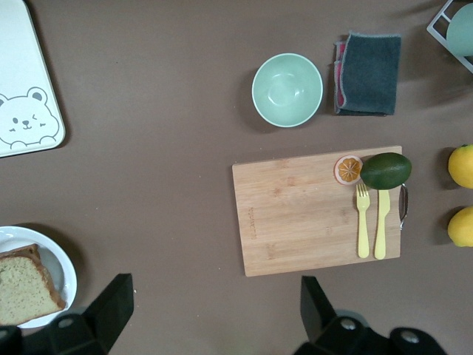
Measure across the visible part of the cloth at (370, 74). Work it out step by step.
True size ≈ 11.5 cm
Endpoints: (334, 73), (397, 75)
Size in pixels = √((397 - 334)² + (75 - 73)²) = 63 px
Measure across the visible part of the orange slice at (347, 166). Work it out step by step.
True size ≈ 5.8 cm
Endpoints: (344, 184), (350, 155)
Size in pixels = √((350 - 344)² + (184 - 155)²) = 30 px
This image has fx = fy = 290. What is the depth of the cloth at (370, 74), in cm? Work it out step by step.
Depth = focal length · true size / size in pixels = 290 · 11.5 / 63 = 52.9 cm
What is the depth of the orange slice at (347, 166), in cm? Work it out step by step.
Depth = focal length · true size / size in pixels = 290 · 5.8 / 30 = 56.1 cm
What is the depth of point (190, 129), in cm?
54.0
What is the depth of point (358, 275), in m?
0.611
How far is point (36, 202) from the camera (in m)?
0.561
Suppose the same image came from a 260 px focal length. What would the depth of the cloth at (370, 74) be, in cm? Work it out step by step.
Depth = focal length · true size / size in pixels = 260 · 11.5 / 63 = 47.5 cm
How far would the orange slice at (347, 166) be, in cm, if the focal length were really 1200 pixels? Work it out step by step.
Depth = focal length · true size / size in pixels = 1200 · 5.8 / 30 = 232.0 cm
